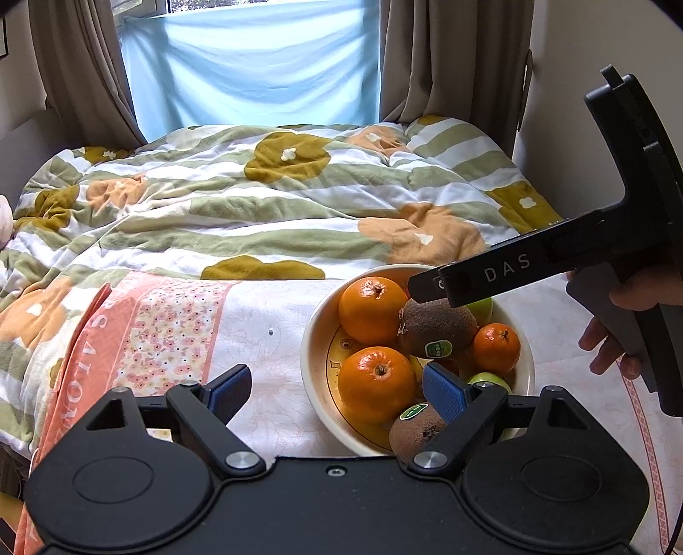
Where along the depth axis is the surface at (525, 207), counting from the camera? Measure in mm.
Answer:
Depth: 737 millimetres.
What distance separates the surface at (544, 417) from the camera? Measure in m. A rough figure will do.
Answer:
Roughly 0.07 metres from the viewpoint.
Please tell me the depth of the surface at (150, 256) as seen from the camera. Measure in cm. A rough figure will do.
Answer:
The depth is 67 centimetres.
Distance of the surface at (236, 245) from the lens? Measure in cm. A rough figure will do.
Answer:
I'd estimate 68 centimetres.
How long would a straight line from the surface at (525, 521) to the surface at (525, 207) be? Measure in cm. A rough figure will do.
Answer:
Somewhere around 89 centimetres.
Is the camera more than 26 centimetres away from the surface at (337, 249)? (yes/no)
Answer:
yes
